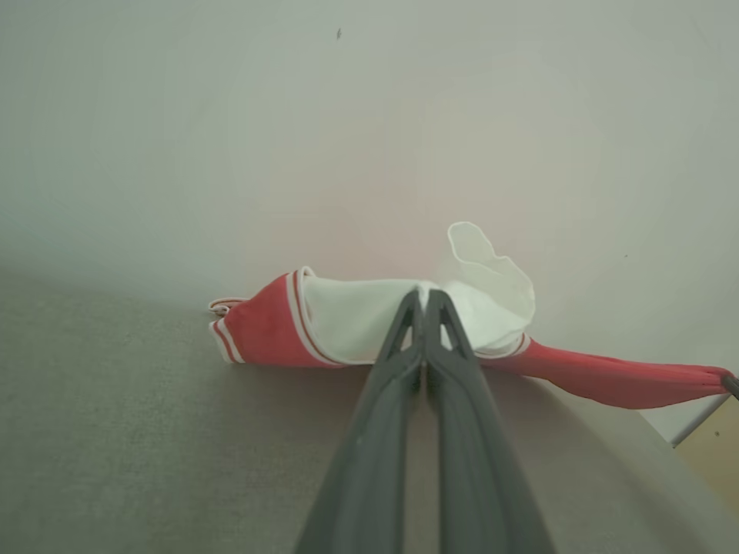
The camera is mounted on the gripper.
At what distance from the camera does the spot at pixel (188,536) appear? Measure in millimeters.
186mm
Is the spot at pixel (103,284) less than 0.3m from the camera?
Nope
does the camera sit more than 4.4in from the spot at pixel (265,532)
Yep
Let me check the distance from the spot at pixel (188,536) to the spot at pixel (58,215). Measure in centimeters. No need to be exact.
37cm
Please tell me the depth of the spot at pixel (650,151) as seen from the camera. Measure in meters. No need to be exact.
0.50m
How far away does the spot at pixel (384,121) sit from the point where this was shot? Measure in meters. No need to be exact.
0.44m
